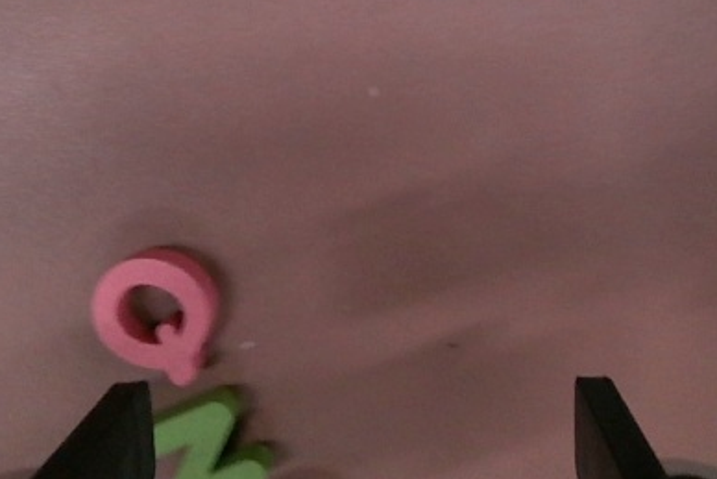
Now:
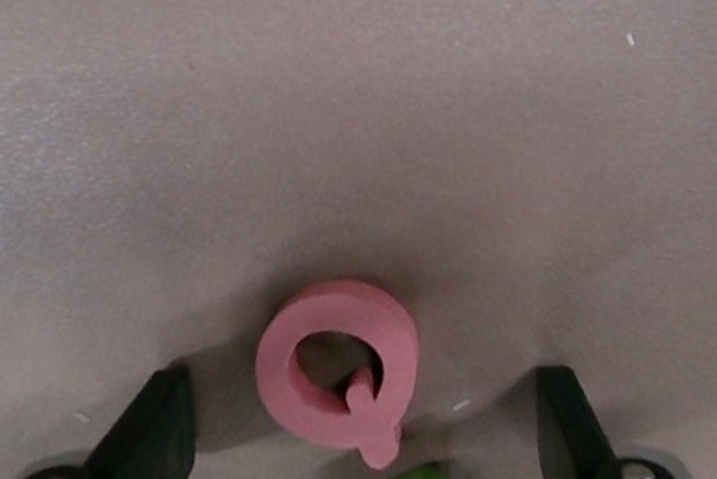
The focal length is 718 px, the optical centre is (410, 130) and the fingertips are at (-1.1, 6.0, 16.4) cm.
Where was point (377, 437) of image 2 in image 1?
[179, 363]
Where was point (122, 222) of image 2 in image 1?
[5, 198]
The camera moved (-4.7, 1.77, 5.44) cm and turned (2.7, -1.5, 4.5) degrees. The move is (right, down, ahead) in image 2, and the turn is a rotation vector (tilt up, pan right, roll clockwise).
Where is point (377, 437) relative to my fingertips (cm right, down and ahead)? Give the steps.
Same point in image 1: (179, 363)
Lens distortion: small
Without the rotation = (179, 363) rotated by (-2.7, 1.5, -4.5) degrees = (216, 416)
Disparity in x = 216 − 377 = -161 px
Pixels from centre = 216 − 410 = -194 px
Depth = (focal length × move right − pixels from centre × move ahead) ÷ disparity = (718 × (-4.7) − (-194) × 5.44) ÷ (-161) = (-3374.6 − (-1055.36)) ÷ (-161) = -2319.24 ÷ (-161) = 14.4 cm
Right of the camera = (x − centre x) × depth ÷ focal length = (377 − 410) × 14.4 ÷ 718 = -0.7 cm
Down from the camera = (y − centre y) × depth ÷ focal length = (437 − 130) × 14.4 ÷ 718 = 6.2 cm
Offset = (right, down, depth) − fingertips = (-0.7, 6.2, 14.4) − (-1.1, 6.0, 16.4) = (0.4, 0.2, -2.0) cm
Between the fingers? yes
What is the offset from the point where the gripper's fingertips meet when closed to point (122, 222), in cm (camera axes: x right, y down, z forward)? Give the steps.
Same point in image 1: (5, 198)
Lens distortion: small
Without the rotation = (5, 198) rotated by (-2.7, 1.5, -4.5) degrees = (35, 262)
Disparity in x = 35 − 122 = -87 px
Pixels from centre = 35 − 410 = -375 px
Depth = (focal length × move right − pixels from centre × move ahead) ÷ disparity = (718 × (-4.7) − (-375) × 5.44) ÷ (-87) = (-3374.6 − (-2040)) ÷ (-87) = -1334.6 ÷ (-87) = 15.3 cm
Right of the camera = (x − centre x) × depth ÷ focal length = (122 − 410) × 15.3 ÷ 718 = -6.1 cm
Down from the camera = (y − centre y) × depth ÷ focal length = (222 − 130) × 15.3 ÷ 718 = 2.0 cm
Offset = (right, down, depth) − fingertips = (-6.1, 2.0, 15.3) − (-1.1, 6.0, 16.4) = (-5.0, -4.0, -1.1) cm
Between the fingers? no
